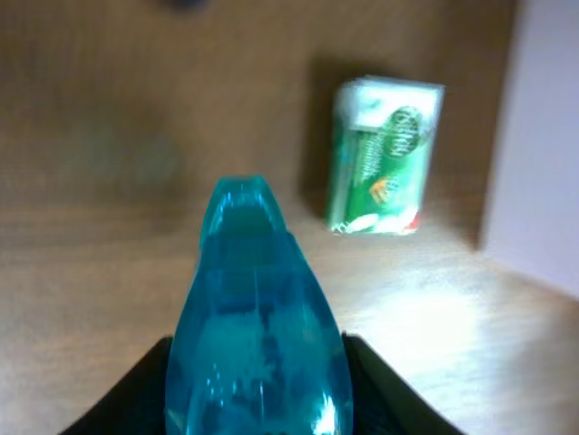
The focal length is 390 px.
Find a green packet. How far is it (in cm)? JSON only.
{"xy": [386, 108], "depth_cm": 22.0}
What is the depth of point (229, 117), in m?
0.228
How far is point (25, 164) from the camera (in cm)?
20.8
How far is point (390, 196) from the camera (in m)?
0.233
